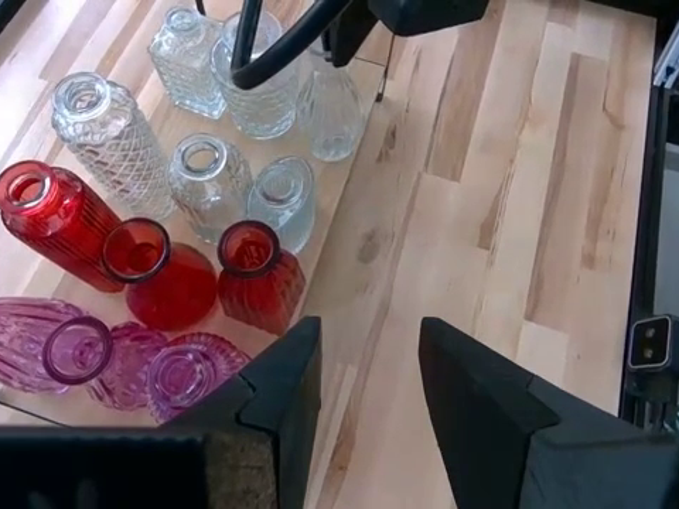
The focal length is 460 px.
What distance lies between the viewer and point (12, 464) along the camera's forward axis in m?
0.034

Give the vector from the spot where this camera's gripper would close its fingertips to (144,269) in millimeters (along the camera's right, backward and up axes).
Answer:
(-129, -171, 11)

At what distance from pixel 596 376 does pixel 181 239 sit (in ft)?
1.265

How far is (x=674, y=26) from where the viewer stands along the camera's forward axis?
0.550 metres

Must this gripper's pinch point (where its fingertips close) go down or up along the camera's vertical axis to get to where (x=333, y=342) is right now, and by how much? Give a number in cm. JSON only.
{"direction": "down", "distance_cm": 5.9}

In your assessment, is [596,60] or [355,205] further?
[596,60]

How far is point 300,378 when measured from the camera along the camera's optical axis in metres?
0.073

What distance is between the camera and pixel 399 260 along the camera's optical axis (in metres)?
0.440

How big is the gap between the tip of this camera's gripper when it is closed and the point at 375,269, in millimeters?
327

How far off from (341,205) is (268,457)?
41.2cm

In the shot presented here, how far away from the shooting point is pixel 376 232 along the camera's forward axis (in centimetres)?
44.9

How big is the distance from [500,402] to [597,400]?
0.406 metres

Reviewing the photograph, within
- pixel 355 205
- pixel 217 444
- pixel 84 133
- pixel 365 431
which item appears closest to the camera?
pixel 217 444

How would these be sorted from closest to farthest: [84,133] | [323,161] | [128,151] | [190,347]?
[190,347]
[84,133]
[128,151]
[323,161]

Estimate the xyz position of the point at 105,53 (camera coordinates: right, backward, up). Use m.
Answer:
(-0.265, -0.513, 0.228)

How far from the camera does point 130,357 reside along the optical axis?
0.278 metres

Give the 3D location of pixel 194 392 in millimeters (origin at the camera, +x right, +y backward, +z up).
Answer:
(-75, -236, -72)

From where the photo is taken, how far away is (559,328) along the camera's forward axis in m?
0.423

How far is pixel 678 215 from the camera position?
1457mm

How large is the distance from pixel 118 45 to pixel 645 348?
2.024 feet

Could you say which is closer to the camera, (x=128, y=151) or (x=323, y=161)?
(x=128, y=151)

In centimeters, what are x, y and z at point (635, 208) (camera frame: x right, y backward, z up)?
(30.5, -47.1, 4.7)

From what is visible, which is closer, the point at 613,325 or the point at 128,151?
the point at 128,151

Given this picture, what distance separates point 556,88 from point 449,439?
0.539m

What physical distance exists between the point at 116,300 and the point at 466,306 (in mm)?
305

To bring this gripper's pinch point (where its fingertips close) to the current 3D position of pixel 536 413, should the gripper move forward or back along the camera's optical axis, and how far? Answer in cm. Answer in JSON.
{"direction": "back", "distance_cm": 4.7}

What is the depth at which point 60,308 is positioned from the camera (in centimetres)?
31.6
